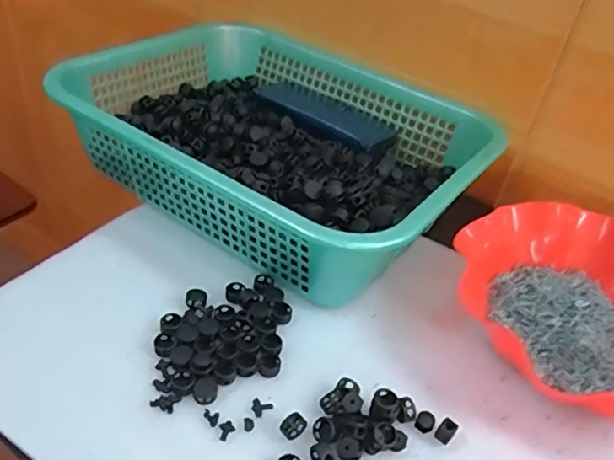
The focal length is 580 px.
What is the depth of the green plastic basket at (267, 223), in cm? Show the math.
Endpoints: (63, 61), (398, 258)
Actual size ≈ 39.3 cm
Size in pixels = sqrt((398 - 63)^2 + (258 - 61)^2) = 389 px
Distance from the camera = focal length * actual size / size in pixels = 580 * 39.3 / 389 = 58.6 cm
